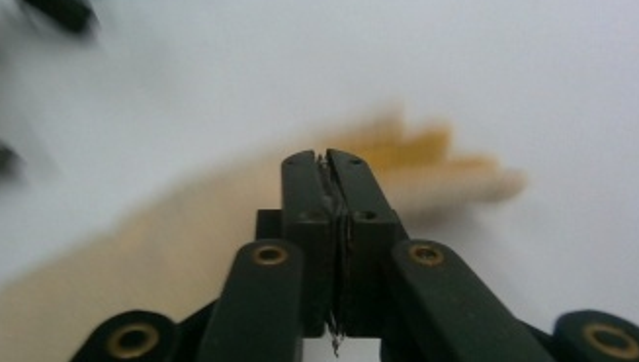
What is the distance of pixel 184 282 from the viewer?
0.557 feet

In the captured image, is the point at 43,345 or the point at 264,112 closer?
the point at 43,345

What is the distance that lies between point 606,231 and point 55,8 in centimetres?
29.6

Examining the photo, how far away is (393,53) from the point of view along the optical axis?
0.812 ft

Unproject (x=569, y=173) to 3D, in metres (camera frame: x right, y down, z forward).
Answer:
(0.117, -0.004, 0.209)

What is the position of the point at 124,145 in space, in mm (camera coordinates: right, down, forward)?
(-97, -18, 203)

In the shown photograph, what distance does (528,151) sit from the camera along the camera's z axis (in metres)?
0.214

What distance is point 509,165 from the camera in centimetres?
20.9

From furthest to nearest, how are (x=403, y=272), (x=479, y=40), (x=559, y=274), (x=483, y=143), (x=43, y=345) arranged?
1. (x=479, y=40)
2. (x=483, y=143)
3. (x=559, y=274)
4. (x=43, y=345)
5. (x=403, y=272)

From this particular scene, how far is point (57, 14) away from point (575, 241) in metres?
0.283

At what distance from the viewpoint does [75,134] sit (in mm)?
205

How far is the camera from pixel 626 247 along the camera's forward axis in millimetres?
189

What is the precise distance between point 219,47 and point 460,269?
0.693 ft

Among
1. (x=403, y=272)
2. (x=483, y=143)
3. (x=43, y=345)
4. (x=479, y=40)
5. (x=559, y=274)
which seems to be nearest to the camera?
(x=403, y=272)

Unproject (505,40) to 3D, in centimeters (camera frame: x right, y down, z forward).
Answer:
(11.1, -8.5, 25.9)

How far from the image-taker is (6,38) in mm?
236

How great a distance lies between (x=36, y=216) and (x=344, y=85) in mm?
165

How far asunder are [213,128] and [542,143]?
0.164 meters

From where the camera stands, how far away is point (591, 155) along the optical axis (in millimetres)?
215

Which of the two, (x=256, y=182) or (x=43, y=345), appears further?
(x=256, y=182)

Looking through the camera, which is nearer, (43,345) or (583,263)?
(43,345)

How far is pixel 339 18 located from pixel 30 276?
21.5cm

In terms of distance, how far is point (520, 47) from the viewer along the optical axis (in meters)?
0.256
